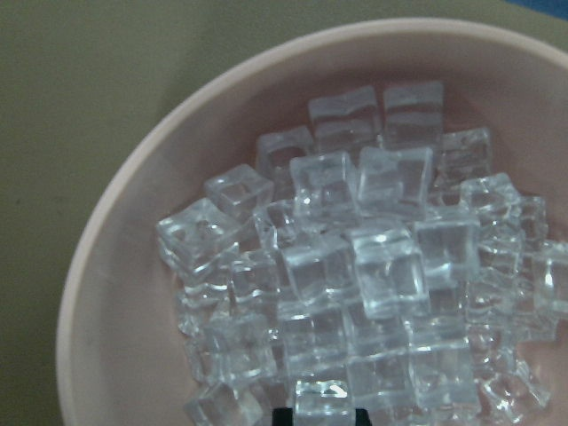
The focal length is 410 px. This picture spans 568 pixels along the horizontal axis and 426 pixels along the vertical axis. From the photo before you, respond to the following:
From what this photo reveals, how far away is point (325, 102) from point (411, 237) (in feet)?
0.192

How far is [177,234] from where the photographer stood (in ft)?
0.506

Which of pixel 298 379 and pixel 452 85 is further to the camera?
pixel 298 379

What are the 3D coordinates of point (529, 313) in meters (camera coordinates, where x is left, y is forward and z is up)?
(-0.099, 0.166, -0.042)

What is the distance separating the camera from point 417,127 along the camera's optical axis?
5.93 inches

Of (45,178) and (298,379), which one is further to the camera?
(45,178)

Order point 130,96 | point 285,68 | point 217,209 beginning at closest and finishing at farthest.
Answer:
point 285,68, point 217,209, point 130,96

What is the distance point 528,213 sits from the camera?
0.162 m

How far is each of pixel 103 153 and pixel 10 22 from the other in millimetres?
73

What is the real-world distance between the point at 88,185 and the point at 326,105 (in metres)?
0.129

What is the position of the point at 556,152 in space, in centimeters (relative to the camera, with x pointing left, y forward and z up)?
(-9.6, 14.5, 2.1)

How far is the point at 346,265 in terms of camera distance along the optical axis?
0.154 metres

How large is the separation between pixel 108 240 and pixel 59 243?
11.0 centimetres

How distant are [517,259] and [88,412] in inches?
6.35

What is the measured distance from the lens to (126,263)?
0.138m

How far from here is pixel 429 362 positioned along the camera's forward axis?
0.540 feet

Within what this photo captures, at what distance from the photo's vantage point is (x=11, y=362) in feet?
0.709

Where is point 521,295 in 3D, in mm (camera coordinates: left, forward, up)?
(-95, 164, -34)

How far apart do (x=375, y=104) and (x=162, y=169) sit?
7.8 centimetres

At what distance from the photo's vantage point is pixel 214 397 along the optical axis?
17.3 cm

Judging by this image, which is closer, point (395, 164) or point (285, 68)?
point (285, 68)

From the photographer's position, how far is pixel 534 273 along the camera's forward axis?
6.39 inches

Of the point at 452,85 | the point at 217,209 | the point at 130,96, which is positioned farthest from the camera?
the point at 130,96
